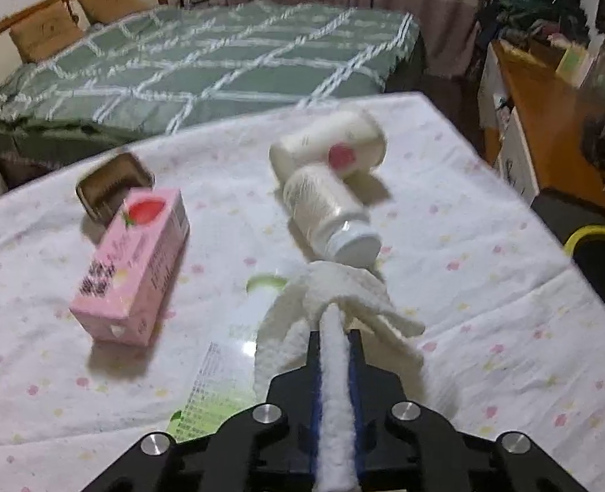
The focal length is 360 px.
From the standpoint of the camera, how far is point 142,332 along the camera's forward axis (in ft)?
0.70

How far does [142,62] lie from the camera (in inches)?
50.58

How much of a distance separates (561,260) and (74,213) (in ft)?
1.56

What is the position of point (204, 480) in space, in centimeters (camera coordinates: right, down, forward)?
(-2.0, 4.4, 5.5)

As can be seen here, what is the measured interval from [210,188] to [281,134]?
0.331 feet

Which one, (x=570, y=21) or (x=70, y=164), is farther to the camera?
(x=570, y=21)

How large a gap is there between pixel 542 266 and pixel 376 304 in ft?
0.70

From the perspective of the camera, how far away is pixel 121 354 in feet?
0.71

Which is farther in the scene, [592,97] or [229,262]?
[592,97]

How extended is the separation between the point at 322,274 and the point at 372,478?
0.09 meters

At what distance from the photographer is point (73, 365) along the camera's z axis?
0.680ft

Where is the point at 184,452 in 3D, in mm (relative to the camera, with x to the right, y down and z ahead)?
(-28, 48, 69)

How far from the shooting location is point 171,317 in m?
0.24

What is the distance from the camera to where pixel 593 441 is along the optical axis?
15.1 cm

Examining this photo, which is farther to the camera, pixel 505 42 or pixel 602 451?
pixel 505 42

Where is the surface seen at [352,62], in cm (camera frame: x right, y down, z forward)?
(15.1, -58.5, 101.7)

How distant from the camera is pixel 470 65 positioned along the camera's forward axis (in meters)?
2.41

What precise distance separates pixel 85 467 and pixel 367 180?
33.4 centimetres

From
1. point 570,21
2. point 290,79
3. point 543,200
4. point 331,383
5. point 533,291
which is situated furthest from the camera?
point 570,21

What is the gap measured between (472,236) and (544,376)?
0.14m

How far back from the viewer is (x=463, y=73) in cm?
249.3

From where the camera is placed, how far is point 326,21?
5.218 feet

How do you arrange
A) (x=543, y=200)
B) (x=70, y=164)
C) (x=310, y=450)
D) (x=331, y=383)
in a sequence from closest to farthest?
(x=310, y=450) → (x=331, y=383) → (x=543, y=200) → (x=70, y=164)
